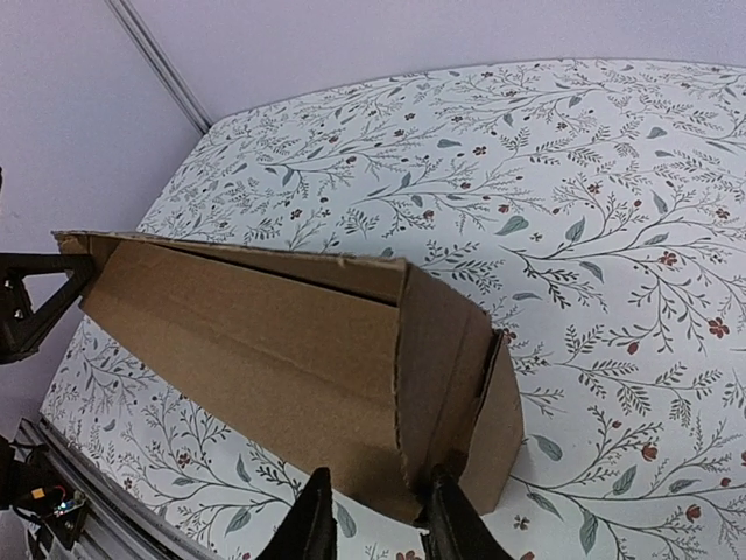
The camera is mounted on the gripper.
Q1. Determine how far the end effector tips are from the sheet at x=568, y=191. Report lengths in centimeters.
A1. The fingertips are 35.3 centimeters from the sheet at x=568, y=191.

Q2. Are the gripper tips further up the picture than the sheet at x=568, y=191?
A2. No.

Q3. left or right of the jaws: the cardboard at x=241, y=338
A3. Pretty sure it's left.

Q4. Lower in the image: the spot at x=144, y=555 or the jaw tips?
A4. The spot at x=144, y=555 is lower in the image.

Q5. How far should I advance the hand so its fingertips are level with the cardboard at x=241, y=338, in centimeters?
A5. 5.6 centimeters from the fingertips.

